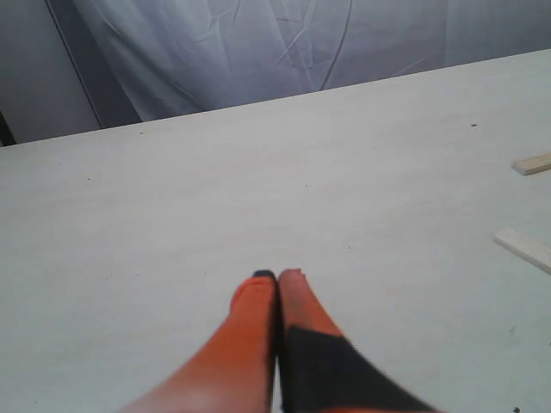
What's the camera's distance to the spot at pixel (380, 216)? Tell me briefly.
Estimated at 40.7 cm.
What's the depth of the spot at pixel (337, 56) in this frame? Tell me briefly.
The camera is 79.2 cm from the spot at pixel (337, 56).
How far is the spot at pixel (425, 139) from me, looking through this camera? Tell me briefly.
Its depth is about 51.1 cm.
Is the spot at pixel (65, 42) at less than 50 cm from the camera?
No.
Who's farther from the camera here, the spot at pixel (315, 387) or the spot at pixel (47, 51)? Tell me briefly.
the spot at pixel (47, 51)
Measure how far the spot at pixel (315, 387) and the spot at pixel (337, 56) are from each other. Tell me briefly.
Straight line: 78.5 cm.
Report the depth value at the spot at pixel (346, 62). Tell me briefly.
The depth is 79.9 cm.
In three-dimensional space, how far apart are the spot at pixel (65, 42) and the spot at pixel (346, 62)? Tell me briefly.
They're about 55.4 cm apart.
